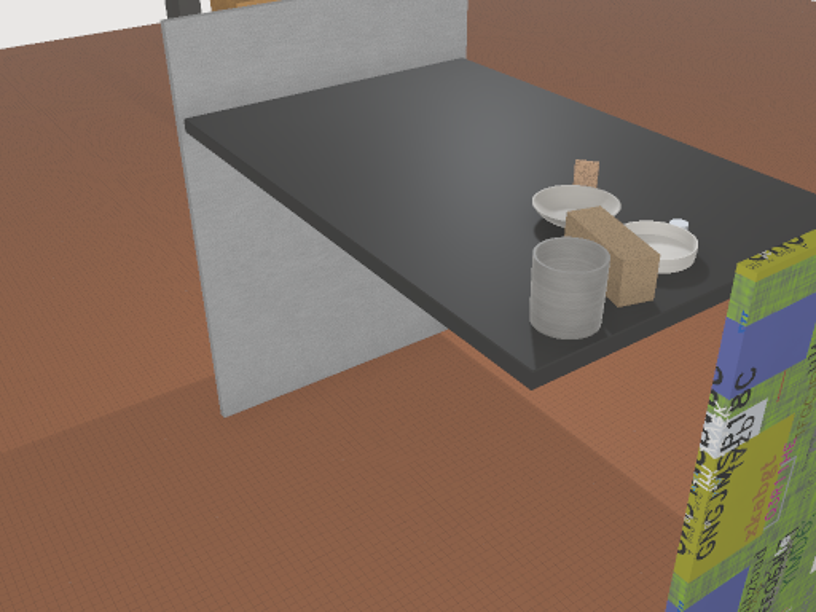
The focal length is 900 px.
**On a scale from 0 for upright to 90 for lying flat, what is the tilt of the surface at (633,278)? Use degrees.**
0°

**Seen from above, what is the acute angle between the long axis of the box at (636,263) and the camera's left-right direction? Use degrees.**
71°

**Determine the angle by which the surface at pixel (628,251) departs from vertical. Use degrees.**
89°

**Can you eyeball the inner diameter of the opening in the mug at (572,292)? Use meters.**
0.087m

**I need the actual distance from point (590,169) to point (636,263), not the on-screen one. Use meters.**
0.342m

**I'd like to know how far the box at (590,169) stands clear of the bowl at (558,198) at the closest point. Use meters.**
0.028m

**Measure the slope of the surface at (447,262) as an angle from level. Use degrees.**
0°

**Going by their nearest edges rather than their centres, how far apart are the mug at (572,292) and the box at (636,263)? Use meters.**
0.031m

